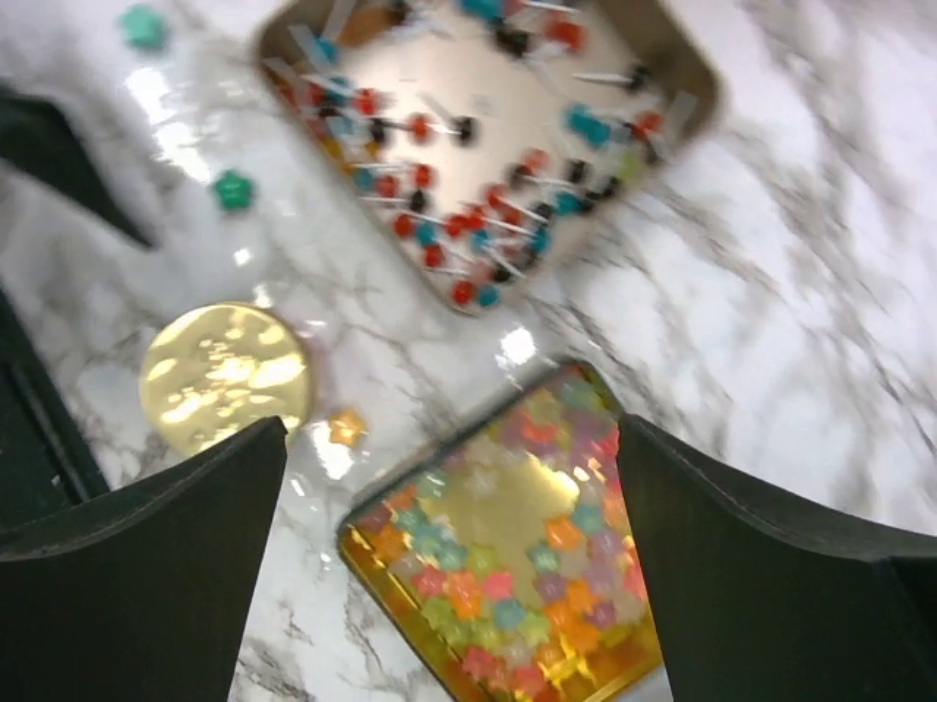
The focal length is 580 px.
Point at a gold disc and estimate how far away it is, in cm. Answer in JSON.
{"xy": [226, 366], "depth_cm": 28.4}
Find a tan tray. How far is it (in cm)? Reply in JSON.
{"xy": [470, 76], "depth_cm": 33.8}
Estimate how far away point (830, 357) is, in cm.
36.3
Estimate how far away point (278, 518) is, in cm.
35.6
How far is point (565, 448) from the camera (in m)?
0.35
